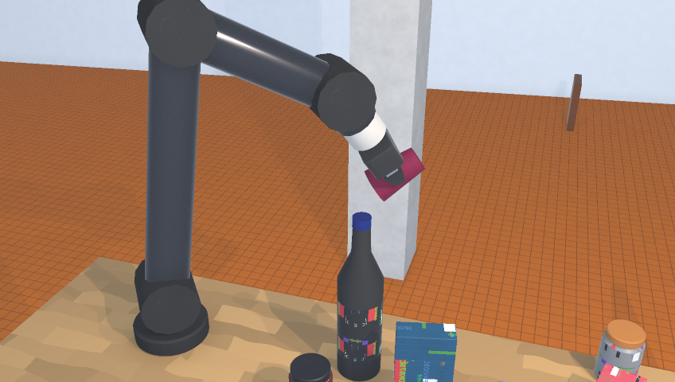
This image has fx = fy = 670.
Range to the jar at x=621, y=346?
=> Depth: 1072 millimeters.
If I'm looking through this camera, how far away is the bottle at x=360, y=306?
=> I'd say 1057 millimeters.
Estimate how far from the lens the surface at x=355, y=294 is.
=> Depth: 1048 millimeters.
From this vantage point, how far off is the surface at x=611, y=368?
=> That's 1050 millimeters.
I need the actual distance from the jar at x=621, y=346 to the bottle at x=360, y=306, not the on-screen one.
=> My estimate is 427 millimeters.
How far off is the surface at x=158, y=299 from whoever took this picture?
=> Its depth is about 1133 millimeters.
